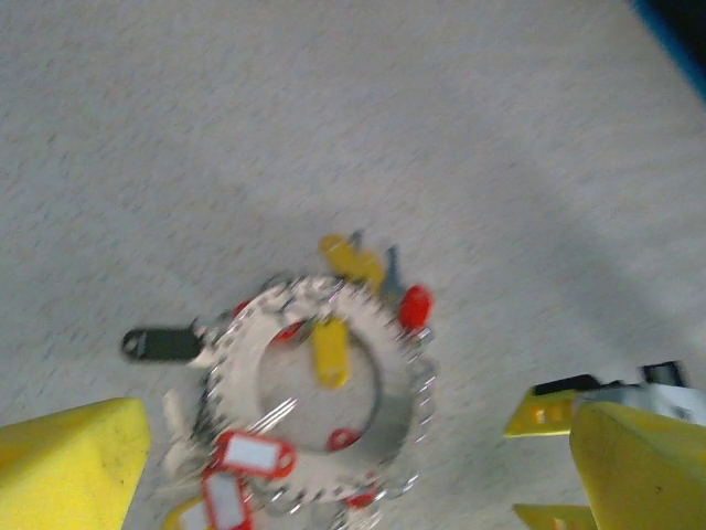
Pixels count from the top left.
> Suppose the photo fades out column by column, beginning on the right. Is the red-headed key near 244,453 gone before the middle of the picture?
no
> Moving your eyes upward from the bottom of the picture, which do you hit first: the yellow-headed key near 329,336 or the red-headed key near 244,453?
the red-headed key
